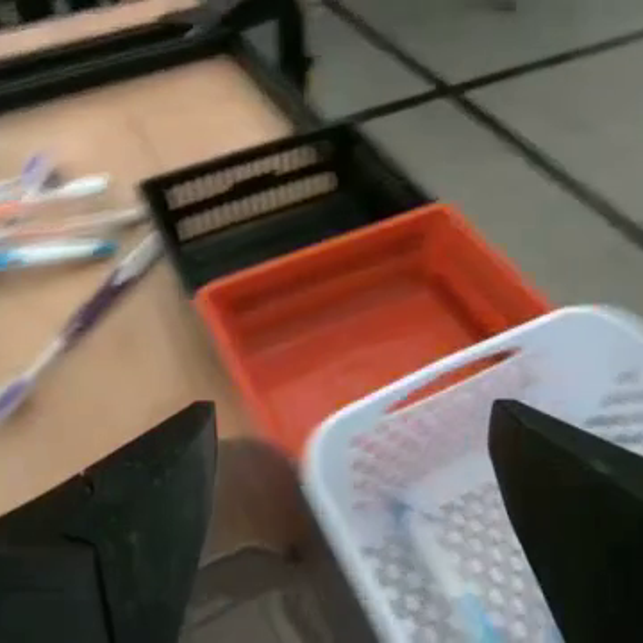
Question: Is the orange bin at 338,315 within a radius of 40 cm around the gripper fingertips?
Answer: yes

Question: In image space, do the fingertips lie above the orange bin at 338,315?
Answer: no

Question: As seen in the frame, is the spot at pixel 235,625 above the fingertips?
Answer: no

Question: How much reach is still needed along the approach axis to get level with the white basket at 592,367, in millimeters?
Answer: 126 mm

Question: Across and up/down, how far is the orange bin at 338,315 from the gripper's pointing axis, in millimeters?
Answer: right by 14 mm and down by 59 mm

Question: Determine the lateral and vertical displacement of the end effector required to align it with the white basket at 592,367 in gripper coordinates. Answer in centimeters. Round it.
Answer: right by 11 cm and down by 5 cm

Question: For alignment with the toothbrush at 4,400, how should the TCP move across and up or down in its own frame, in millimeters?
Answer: left by 170 mm and down by 93 mm

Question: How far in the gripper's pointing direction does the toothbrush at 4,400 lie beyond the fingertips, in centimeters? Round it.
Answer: 18 cm

